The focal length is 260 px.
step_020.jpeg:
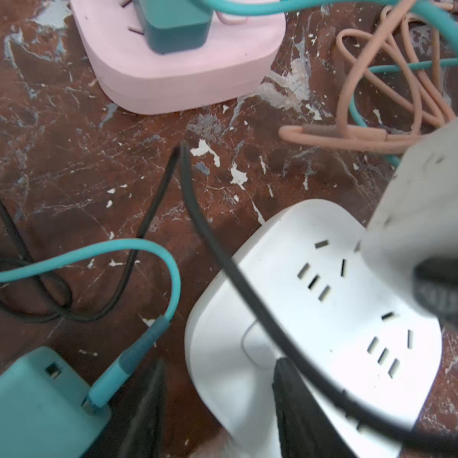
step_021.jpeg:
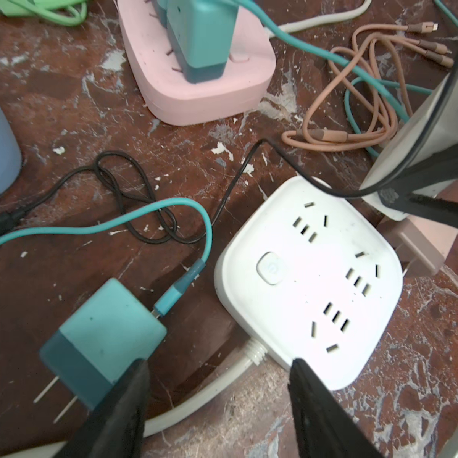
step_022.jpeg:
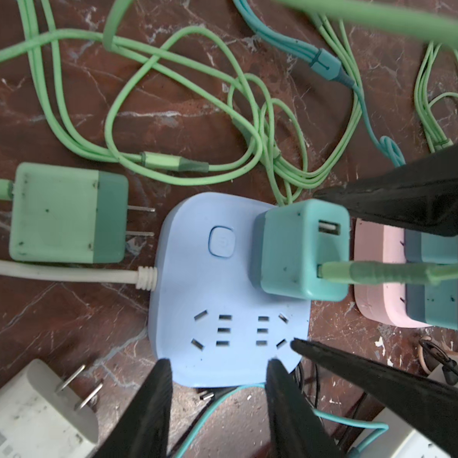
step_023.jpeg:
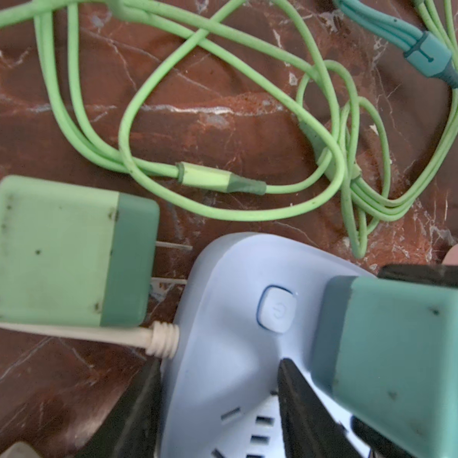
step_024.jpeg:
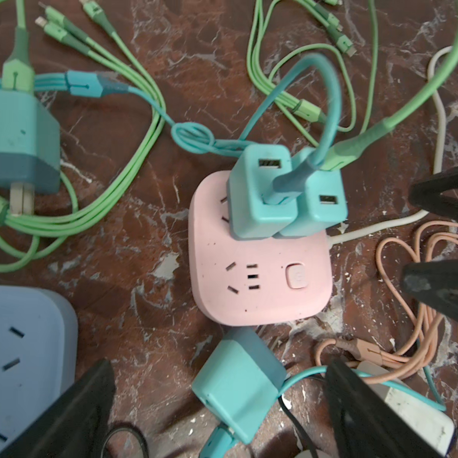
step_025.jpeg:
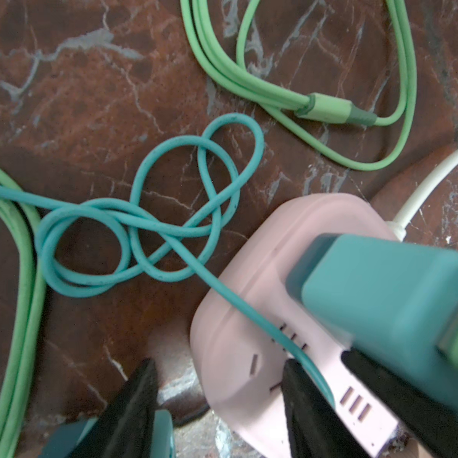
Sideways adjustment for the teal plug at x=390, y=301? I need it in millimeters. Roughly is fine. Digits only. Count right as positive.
38
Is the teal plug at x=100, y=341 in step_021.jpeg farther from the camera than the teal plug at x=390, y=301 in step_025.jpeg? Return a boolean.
True
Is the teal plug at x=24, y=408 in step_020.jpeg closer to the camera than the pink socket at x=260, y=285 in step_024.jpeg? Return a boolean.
True
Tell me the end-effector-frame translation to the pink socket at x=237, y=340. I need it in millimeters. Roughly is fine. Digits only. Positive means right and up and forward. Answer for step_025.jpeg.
[7, 13, 4]
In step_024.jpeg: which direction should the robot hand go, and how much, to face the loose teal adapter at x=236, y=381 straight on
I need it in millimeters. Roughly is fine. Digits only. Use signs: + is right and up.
[11, -53]
